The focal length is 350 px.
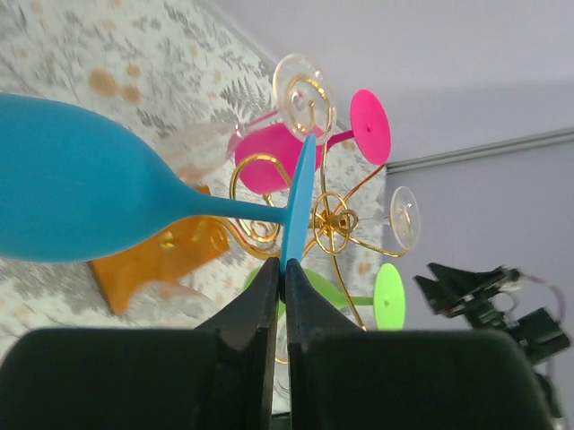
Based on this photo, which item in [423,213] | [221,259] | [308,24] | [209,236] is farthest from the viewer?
[423,213]

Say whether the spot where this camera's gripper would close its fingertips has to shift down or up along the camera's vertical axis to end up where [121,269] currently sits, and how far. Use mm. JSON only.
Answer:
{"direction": "down", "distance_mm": 49}

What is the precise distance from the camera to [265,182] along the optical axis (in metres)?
0.427

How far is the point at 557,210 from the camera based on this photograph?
0.868 m

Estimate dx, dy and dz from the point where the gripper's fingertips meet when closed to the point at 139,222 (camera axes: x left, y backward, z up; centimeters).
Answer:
(6.2, -0.4, 1.7)

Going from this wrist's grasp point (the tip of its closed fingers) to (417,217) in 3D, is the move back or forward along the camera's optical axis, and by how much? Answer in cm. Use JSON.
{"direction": "forward", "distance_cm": 25.5}

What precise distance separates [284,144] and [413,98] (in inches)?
23.65

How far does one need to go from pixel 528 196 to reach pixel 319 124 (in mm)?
882

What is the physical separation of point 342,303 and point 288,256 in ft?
0.745

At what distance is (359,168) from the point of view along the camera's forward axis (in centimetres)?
102.7

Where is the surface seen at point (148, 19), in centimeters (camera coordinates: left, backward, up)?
(22.7, -55.5, 32.3)

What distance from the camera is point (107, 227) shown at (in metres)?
0.146

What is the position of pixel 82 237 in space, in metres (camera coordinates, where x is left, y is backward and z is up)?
(0.086, -0.143, -0.008)

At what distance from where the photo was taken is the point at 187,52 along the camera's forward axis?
0.607 meters

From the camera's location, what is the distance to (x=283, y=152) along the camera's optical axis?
39.3cm

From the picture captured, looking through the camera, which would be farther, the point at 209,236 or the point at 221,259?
the point at 221,259

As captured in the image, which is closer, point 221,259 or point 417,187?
point 221,259

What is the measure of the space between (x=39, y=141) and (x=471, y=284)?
651mm

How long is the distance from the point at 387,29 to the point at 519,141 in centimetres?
55.5

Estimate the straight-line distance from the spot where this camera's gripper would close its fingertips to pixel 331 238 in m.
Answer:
0.177

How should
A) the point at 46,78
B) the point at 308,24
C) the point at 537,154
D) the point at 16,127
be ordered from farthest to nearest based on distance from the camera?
the point at 537,154
the point at 308,24
the point at 46,78
the point at 16,127

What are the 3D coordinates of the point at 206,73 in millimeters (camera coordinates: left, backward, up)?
(151, -633, 266)

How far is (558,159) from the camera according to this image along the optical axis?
90.0cm

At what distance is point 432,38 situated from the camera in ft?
2.220

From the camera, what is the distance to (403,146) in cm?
108.6

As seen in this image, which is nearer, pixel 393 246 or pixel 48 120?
pixel 48 120

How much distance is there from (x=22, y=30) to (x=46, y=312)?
34.7 centimetres
